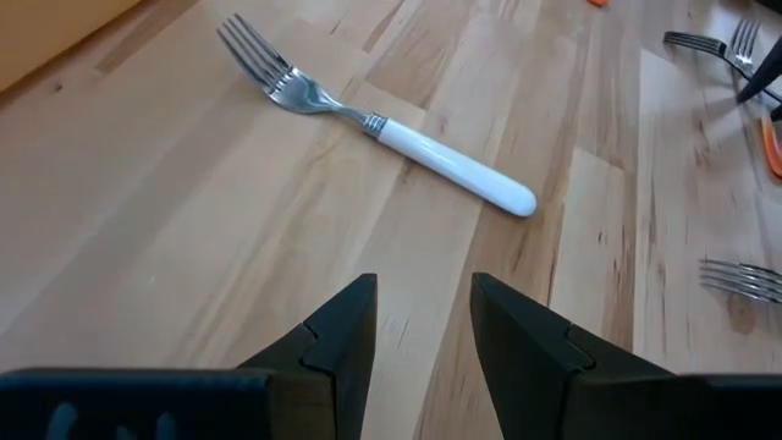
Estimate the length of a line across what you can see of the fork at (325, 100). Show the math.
True size: about 16.8 cm
Edges: (220, 37), (519, 216)
Apparent size = sqrt((519 - 220)^2 + (216 - 37)^2) = 348 px
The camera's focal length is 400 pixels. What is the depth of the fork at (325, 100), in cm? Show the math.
Depth = focal length * true size / apparent size = 400 * 16.8 / 348 = 19.3 cm
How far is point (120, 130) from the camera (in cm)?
16.3
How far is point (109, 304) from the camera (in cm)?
13.3
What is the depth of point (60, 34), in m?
0.156
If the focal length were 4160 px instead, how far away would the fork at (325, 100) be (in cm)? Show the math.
Depth = focal length * true size / apparent size = 4160 * 16.8 / 348 = 200.8 cm
